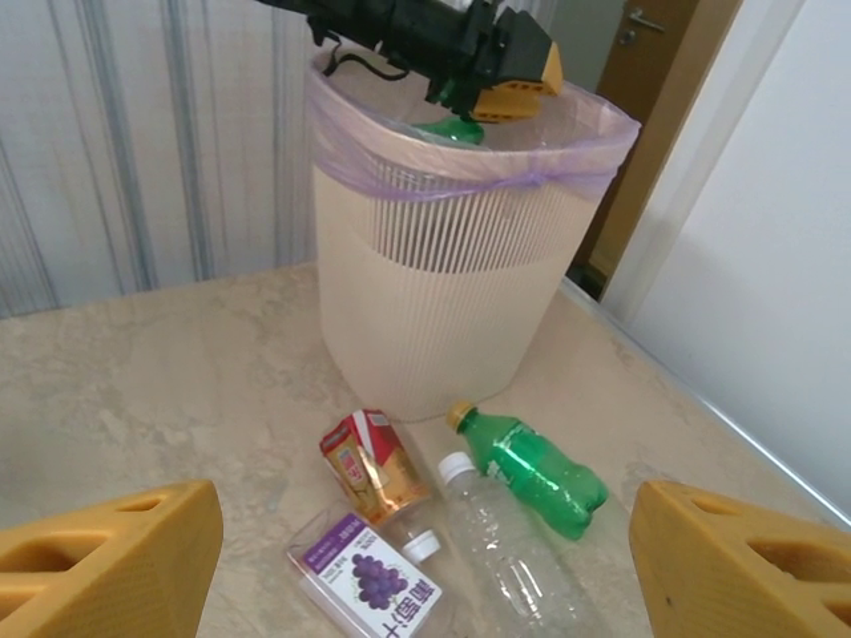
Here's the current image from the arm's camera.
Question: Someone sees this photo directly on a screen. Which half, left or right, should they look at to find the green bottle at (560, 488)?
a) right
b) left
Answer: a

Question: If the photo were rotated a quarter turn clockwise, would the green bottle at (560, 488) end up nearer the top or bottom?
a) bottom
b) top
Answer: a

